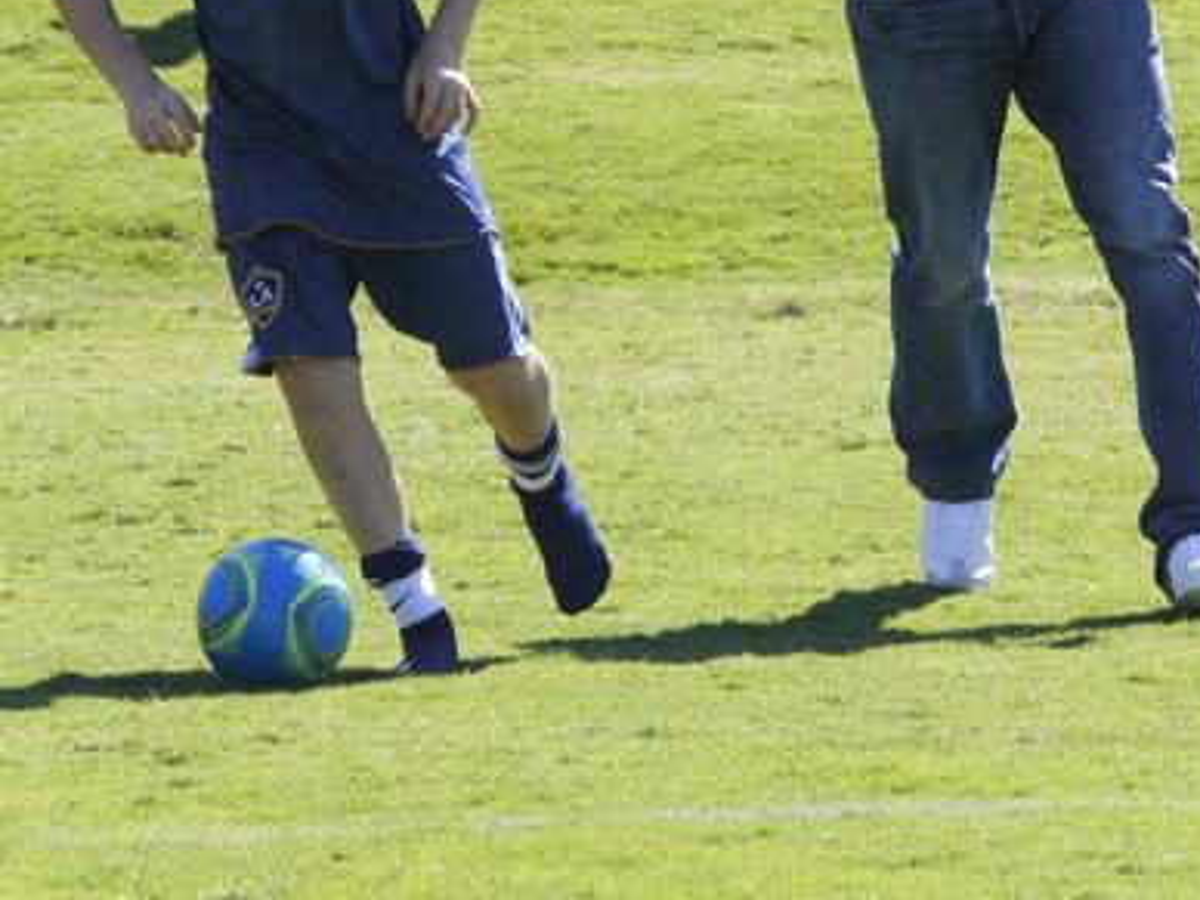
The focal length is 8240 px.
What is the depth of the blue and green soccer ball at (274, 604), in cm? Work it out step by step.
Edges: (195, 612), (354, 612)
Real span ≈ 28.0 cm
Span in the image = 354 - 195 = 159 px
Depth = focal length * real span / span in the image = 8240 * 28.0 / 159 = 1451.1 cm
